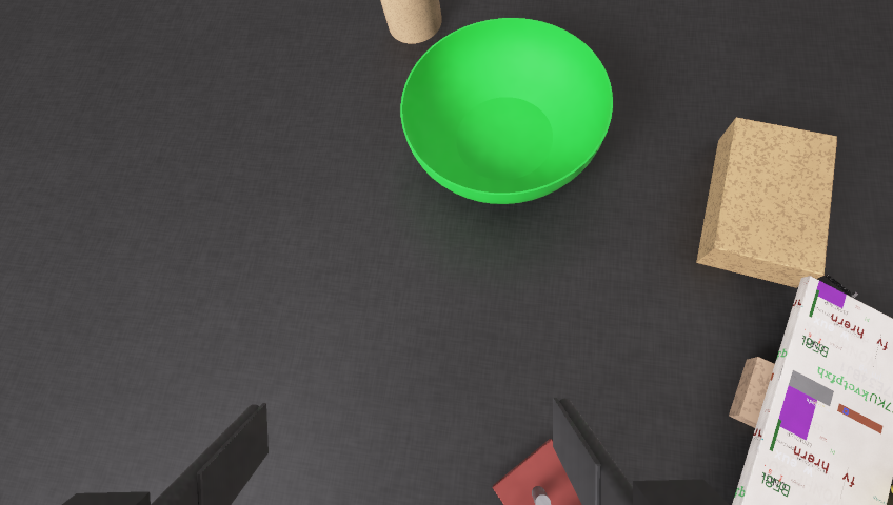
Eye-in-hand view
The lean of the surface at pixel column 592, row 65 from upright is 6°.
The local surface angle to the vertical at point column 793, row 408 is 76°.
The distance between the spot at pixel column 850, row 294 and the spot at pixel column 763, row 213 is 88 mm.
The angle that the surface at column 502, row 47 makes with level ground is 60°.
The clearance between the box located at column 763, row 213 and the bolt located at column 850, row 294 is 17 mm.
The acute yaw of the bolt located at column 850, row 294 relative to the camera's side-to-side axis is 51°.
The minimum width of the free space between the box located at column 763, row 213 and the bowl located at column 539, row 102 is 94 mm.
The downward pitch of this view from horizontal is 70°.
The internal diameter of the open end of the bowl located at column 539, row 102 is 163 mm.
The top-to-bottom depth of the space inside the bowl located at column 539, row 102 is 53 mm.
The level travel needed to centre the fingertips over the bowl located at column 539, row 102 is 242 mm.
